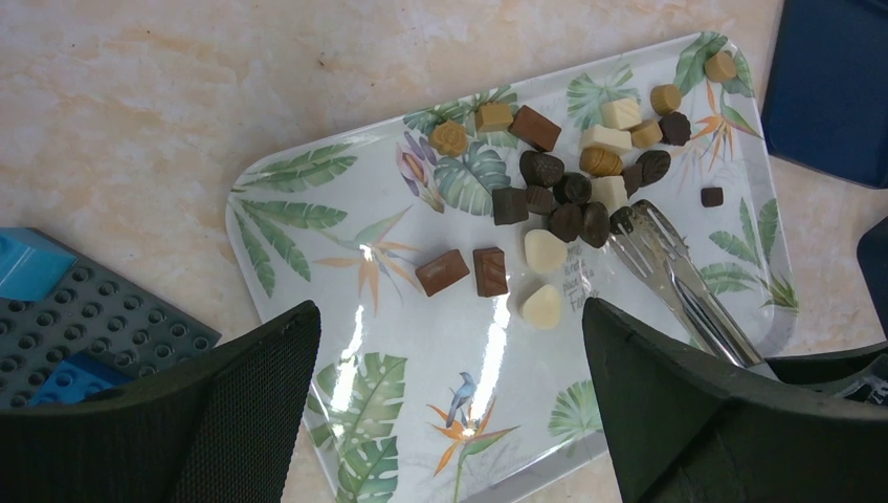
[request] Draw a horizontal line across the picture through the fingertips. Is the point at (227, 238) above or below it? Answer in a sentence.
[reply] In the picture, the point at (227, 238) is above the fingertips.
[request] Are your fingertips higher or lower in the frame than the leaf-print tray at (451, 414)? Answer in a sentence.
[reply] In the frame, the fingertips appear higher than the leaf-print tray at (451, 414).
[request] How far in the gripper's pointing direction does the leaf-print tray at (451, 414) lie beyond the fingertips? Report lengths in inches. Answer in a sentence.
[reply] The approach depth from the fingertips to the leaf-print tray at (451, 414) is about 1.9 inches.
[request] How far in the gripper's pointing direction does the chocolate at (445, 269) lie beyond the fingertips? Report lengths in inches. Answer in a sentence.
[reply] The approach depth from the fingertips to the chocolate at (445, 269) is about 4.6 inches.
